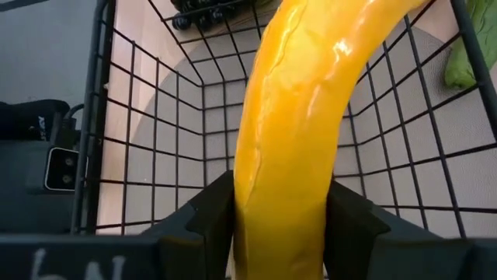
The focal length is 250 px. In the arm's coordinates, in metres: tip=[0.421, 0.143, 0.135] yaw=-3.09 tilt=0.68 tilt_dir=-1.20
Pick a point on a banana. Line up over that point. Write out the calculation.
Banana: pixel (291, 123)
Where the gripper would land: (272, 181)
Offset right in the picture ≈ 0.012 m
Offset up in the picture ≈ 0.011 m
Picture right, in the arm's axes = (cos(yaw), sin(yaw)) = (cos(-3.09), sin(-3.09)) = (-0.999, -0.052)
Picture up, in the arm's axes = (-sin(yaw), cos(yaw)) = (0.052, -0.999)
Move = offset right × picture right + offset up × picture up = 0.012 × (-0.999, -0.052) + 0.011 × (0.052, -0.999) = (-0.011, -0.012) m
New position = tip + move = (0.421, 0.143) + (-0.011, -0.012) = (0.410, 0.131) m
Length of the move = √((-0.011)² + (-0.012)²) = 0.016 m
Lined up before the move (within 0.02 m)? 0.016 < 0.02, so yes
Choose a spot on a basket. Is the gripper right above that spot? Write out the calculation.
Basket: pixel (155, 117)
Where the gripper would land: (272, 181)
Offset right in the picture ≈ -0.108 m
Offset up in the picture ≈ 0.064 m
Picture right, in the arm's axes = (cos(yaw), sin(yaw)) = (cos(-3.09), sin(-3.09)) = (-0.999, -0.052)
Picture up, in the arm's axes = (-sin(yaw), cos(yaw)) = (0.052, -0.999)
Move = offset right × picture right + offset up × picture up = -0.108 × (-0.999, -0.052) + 0.064 × (0.052, -0.999) = (0.111, -0.058) m
New position = tip + move = (0.421, 0.143) + (0.111, -0.058) = (0.532, 0.085) m
Length of the move = √(0.111² + (-0.058)²) = 0.125 m
Lined up (within 0.02 m)? 0.125 ≥ 0.02, so no
